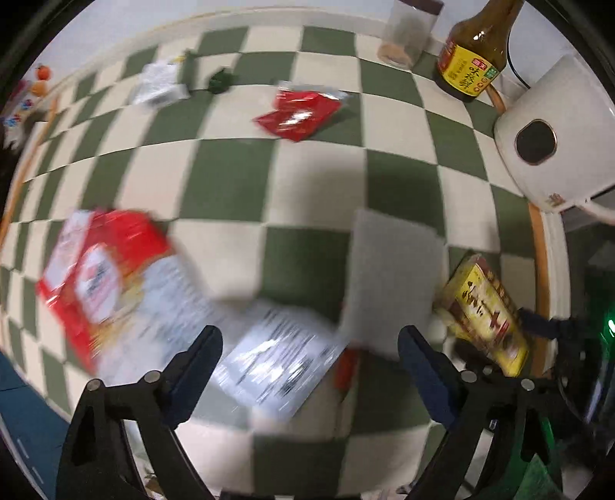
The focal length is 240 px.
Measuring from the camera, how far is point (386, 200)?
196 millimetres

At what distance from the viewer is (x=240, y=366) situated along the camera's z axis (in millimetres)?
158

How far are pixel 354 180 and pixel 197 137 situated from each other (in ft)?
0.533

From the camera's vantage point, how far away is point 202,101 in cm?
20.8

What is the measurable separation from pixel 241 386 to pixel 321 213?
14.9 cm

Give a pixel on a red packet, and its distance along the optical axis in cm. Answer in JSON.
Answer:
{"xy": [298, 114], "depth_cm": 19.3}

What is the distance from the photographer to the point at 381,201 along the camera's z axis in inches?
7.71

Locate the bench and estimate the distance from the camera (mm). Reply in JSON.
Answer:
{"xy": [318, 180], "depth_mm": 195}

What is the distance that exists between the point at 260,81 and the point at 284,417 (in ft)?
1.123

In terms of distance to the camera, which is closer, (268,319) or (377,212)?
(268,319)

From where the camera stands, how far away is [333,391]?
0.526ft

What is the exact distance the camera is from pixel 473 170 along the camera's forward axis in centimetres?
21.7

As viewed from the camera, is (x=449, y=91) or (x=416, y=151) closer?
(x=416, y=151)

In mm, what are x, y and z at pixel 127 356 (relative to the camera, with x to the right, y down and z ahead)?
(-154, 80, 145)

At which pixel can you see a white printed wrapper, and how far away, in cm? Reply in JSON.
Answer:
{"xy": [280, 365], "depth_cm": 16.1}

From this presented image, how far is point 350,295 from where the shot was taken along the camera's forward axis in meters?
0.177

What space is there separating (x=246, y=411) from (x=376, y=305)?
0.430 ft

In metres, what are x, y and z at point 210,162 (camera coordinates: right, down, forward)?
(-0.092, -0.091, 0.192)

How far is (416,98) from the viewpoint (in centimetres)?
23.5

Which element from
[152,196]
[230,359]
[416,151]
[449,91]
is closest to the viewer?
[230,359]
